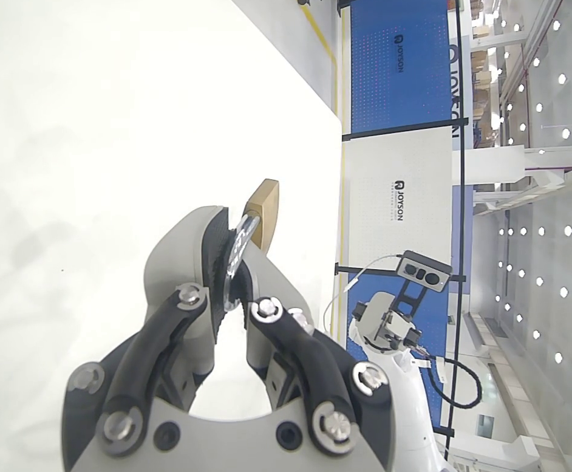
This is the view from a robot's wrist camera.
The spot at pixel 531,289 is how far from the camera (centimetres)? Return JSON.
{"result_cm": 464.5}
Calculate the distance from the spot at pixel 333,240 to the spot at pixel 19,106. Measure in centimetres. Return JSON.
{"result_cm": 68.1}
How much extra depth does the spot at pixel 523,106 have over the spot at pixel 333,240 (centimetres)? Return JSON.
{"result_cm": 360.7}
